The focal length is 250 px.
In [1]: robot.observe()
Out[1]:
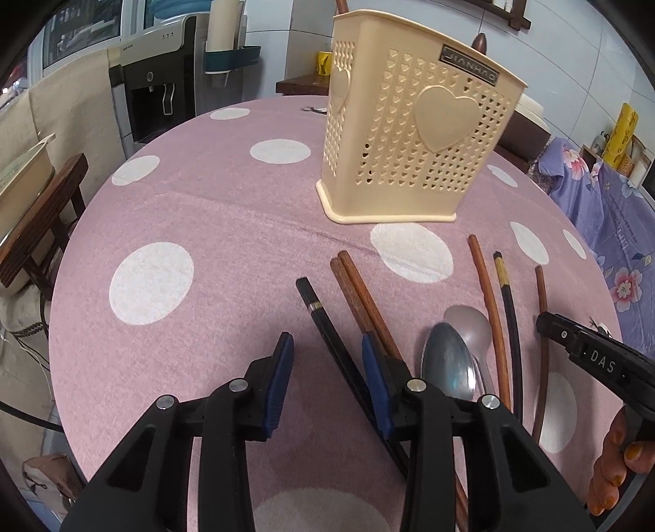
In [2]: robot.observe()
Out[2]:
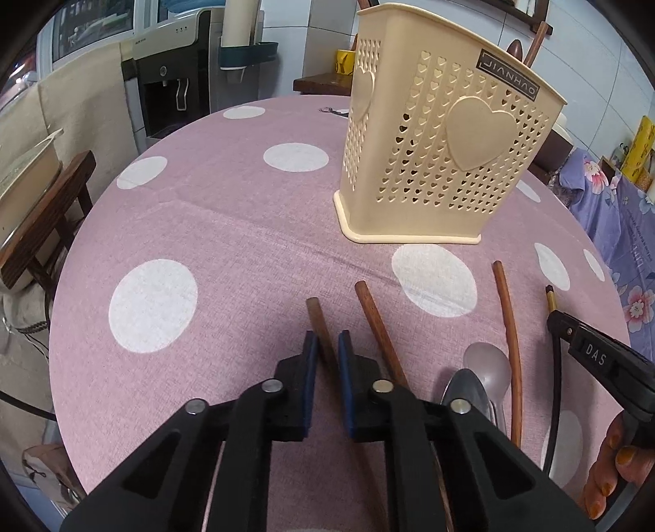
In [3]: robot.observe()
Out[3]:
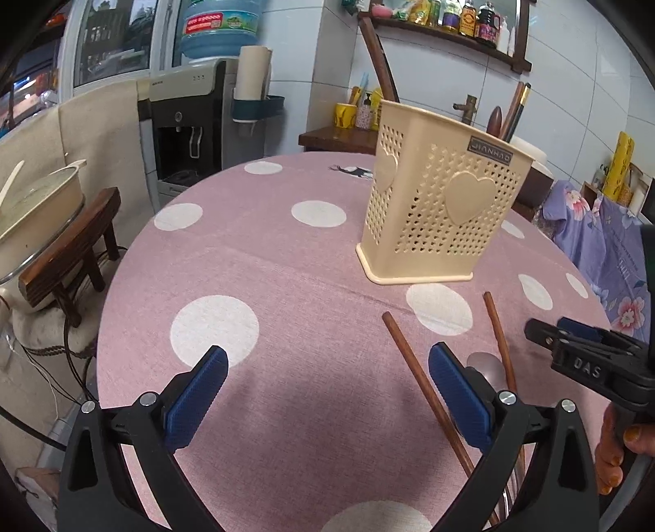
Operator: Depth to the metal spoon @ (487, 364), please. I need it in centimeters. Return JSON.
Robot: {"result_cm": 17}
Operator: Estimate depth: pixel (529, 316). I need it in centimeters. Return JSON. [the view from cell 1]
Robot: {"result_cm": 16}
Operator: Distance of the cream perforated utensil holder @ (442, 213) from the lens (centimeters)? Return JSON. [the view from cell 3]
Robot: {"result_cm": 18}
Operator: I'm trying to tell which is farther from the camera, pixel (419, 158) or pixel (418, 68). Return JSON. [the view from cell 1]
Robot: {"result": "pixel (419, 158)"}
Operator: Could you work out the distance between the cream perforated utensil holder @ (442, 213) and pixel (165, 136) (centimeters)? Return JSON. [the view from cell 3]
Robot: {"result_cm": 89}
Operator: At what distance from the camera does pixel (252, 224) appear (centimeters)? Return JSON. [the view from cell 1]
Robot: {"result_cm": 18}
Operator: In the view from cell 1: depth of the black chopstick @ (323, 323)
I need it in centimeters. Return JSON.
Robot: {"result_cm": 14}
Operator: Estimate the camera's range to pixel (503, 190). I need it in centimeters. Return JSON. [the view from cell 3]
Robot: {"result_cm": 17}
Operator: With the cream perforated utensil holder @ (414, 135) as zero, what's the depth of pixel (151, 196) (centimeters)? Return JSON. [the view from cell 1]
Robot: {"result_cm": 5}
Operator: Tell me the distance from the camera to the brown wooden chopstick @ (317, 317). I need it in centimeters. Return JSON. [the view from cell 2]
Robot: {"result_cm": 14}
